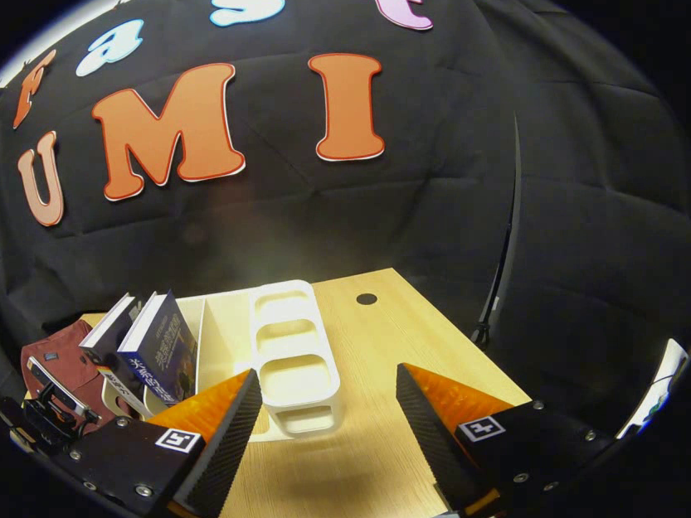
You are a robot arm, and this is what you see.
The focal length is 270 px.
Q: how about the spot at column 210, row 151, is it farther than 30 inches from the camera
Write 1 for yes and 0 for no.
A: 0
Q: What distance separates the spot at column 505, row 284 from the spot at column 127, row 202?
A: 117.3 centimetres
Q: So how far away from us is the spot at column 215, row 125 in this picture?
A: 44.0 centimetres
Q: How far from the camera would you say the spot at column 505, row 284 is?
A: 83.2 centimetres
